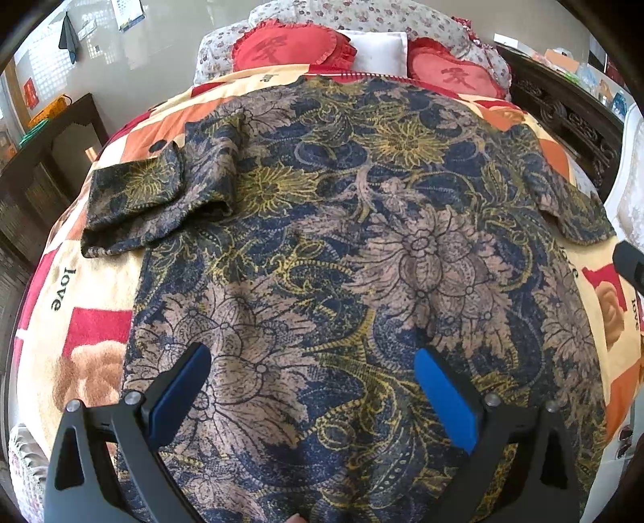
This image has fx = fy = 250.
Estimate the distance from the camera to the short-sleeved shirt at [341, 250]. Use inches.
7.2
From where this photo was taken, how far away is pixel [475, 216]? Use inches.
7.5
Next: pixel [184, 141] or pixel [511, 330], which is closer to the camera?
pixel [511, 330]
Distance of pixel [516, 217] from camera < 4 inches?
No.
